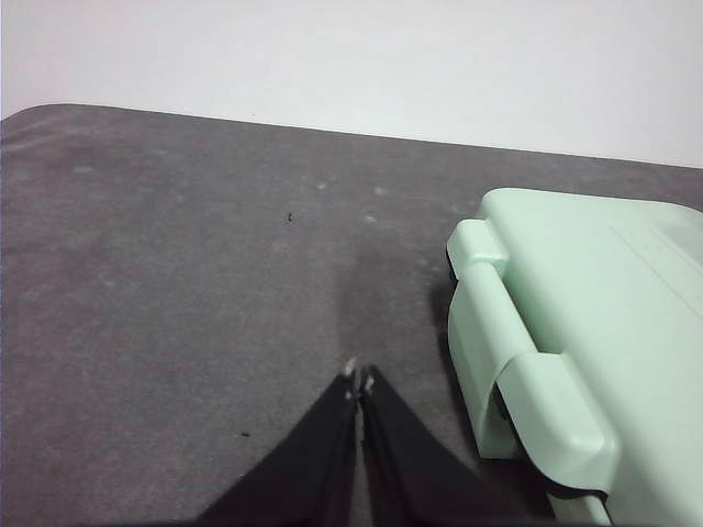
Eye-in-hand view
In the actual world, the spot at 493,313 is how far from the spot at 632,385, in centimetres?
7.1
which is nearer, the spot at 279,450 or the spot at 237,184
spot at 279,450
From the camera, how far is the spot at 69,19, in centimetres?
61.1
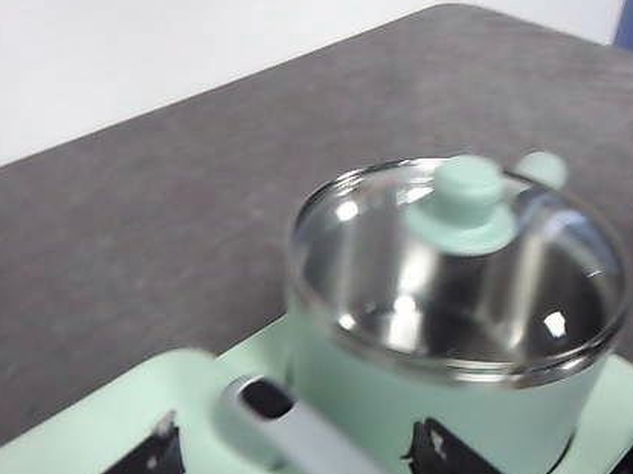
In the actual world, the spot at 324,261 is how far from the spot at 17,25, in centimetres?
43.1
which is nearer, the spot at 545,14 or the spot at 17,25
spot at 17,25
From the camera, how far is the spot at 324,261, in centimetres?
33.5
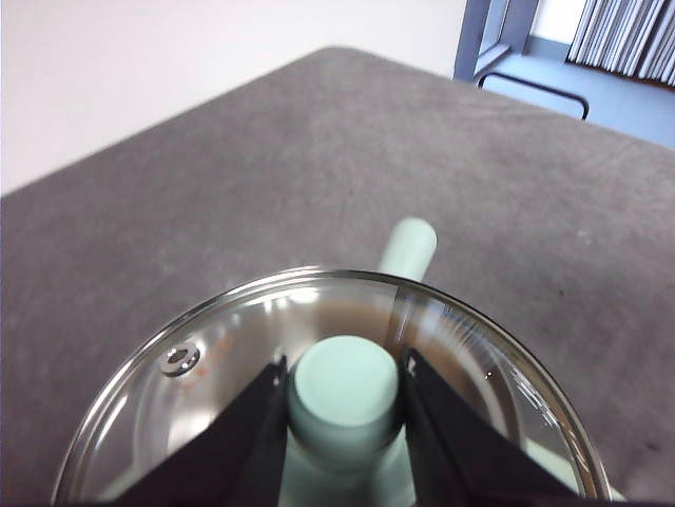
In the actual world, the spot at 367,199 is how far from the spot at 209,345, in centimetres?
38.7
which is nearer, the spot at 209,345 or the spot at 10,377
spot at 209,345
From the camera, how far is the spot at 139,96, in centimetres?
59.9
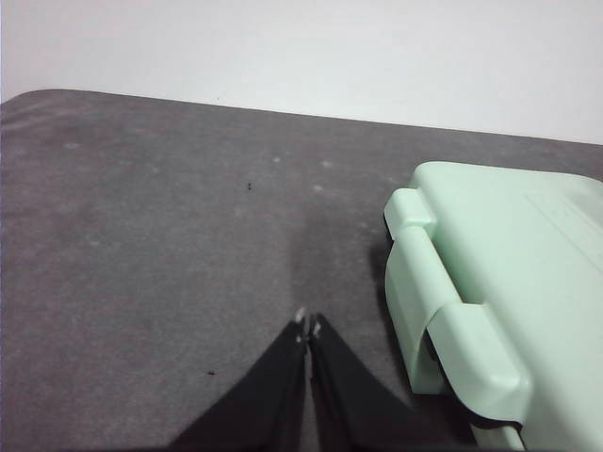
In the actual world, the spot at 176,52 is how far from the spot at 509,197, in centimetres?
54.0
which is nearer, the spot at 509,197 or the spot at 67,213
spot at 509,197
From the camera, how far is the spot at 145,181, in centimetres?
44.5
